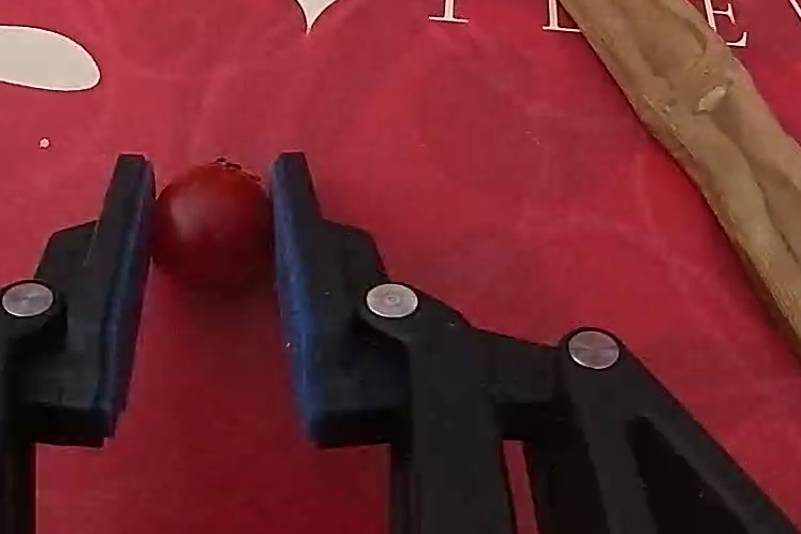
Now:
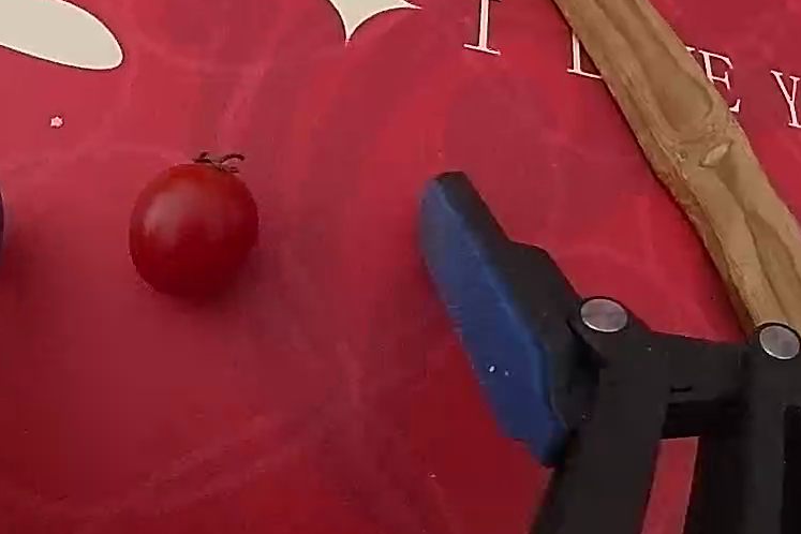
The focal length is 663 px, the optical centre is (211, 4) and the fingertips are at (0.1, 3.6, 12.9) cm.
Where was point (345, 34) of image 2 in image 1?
[306, 25]
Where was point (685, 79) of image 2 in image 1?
[674, 21]
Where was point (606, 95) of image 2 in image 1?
[587, 50]
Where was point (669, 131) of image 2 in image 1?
[655, 80]
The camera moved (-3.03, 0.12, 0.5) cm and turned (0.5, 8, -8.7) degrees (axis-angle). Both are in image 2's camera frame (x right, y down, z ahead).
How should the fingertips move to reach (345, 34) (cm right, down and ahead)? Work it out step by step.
Match in image 1: (306, 25)
Lens distortion: small
With the camera's turn undone = (306, 25) rotated by (-0.5, -8, 8.7) degrees = (209, 38)
Shift in x = 209 − 345 = -136 px
Pixels from centre = 209 − 211 = -2 px
Depth = (focal length × move right − pixels from centre × move ahead) / shift = (663 × (-3.03) − (-2) × 0.5) / (-136) = (-2008.89 − (-1)) / (-136) = -2007.89 / (-136) = 14.8 cm
Right of the camera = (x − centre x) × depth / focal length = (345 − 211) × 14.8 / 663 = 3.0 cm
Down from the camera = (y − centre y) × depth / focal length = (34 − 4) × 14.8 / 663 = 0.7 cm
From the fingertips = (right, down, depth) − fingertips = (3.0, 0.7, 14.8) − (0.1, 3.6, 12.9) = (2.9, -2.9, 1.9) cm
Between the fingers? no
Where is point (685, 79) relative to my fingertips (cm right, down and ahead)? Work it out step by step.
Match in image 1: (674, 21)
Lens distortion: too large to triangulate
Depth ≈ 12.8 cm
Right of the camera ≈ 11.3 cm
Down from the camera ≈ 1.8 cm
From the fingertips = (right, down, depth) − fingertips = (11.3, 1.8, 12.8) − (0.1, 3.6, 12.9) = (11.2, -1.8, -0.1) cm
Between the fingers? no
